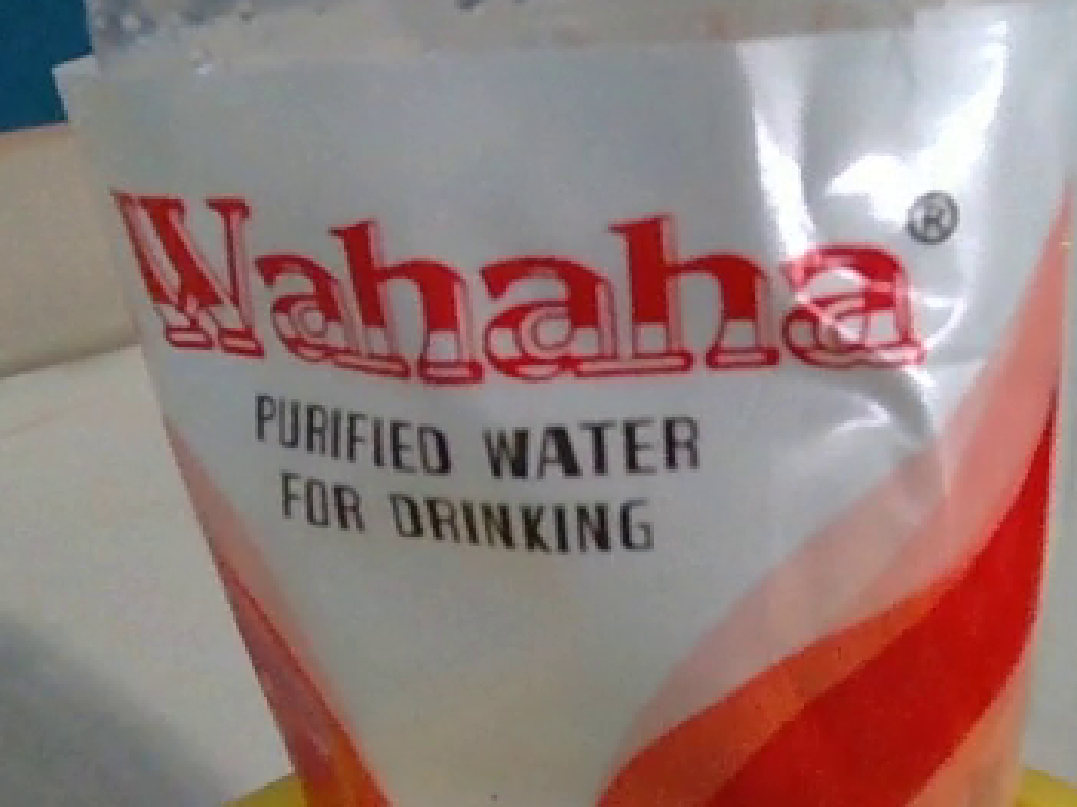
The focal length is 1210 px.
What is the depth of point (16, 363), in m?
0.544
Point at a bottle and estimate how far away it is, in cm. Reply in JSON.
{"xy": [599, 87], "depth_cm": 5.1}
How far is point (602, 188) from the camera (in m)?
0.052
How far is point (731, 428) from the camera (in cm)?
5.4
